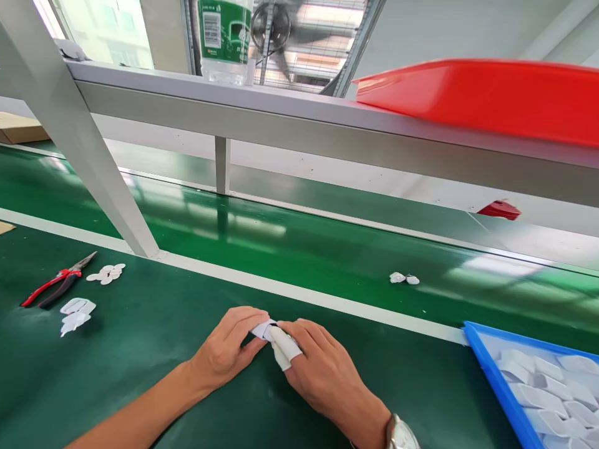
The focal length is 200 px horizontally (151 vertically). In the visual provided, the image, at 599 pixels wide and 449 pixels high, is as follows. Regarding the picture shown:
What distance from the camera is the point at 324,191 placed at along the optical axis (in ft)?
3.837

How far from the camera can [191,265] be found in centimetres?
44.0

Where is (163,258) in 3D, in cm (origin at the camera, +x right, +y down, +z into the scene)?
(-34.8, 11.4, 44.7)

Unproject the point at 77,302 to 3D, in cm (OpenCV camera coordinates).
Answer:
(-41.3, 19.4, 29.5)

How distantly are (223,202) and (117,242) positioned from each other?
0.433 metres

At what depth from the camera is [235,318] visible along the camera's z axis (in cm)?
27.5

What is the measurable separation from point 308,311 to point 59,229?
662 mm

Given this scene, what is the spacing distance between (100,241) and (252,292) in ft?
1.381

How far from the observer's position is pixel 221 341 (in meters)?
0.248

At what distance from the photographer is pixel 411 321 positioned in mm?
483

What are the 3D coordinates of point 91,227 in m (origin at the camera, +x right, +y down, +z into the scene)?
(-0.652, 0.012, 0.510)

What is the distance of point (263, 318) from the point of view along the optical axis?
29.3 centimetres

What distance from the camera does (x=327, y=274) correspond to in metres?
0.578

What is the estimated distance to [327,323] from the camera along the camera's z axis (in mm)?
427

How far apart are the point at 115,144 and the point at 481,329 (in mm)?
1773

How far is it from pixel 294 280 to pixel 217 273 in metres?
0.200

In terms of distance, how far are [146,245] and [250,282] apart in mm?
276

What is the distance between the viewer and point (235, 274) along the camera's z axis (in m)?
0.447
